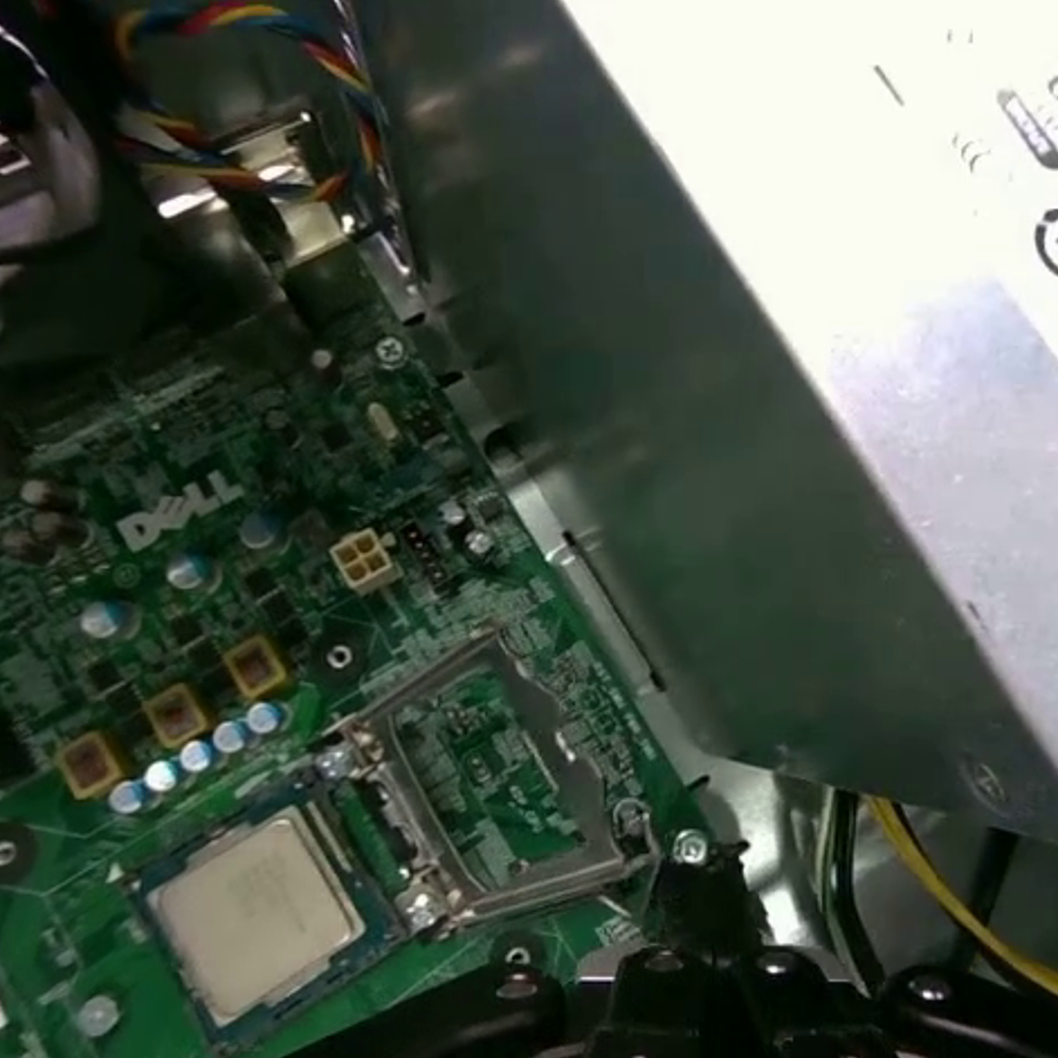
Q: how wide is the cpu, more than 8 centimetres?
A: no
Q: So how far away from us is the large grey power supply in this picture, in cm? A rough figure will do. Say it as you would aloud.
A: seven centimetres
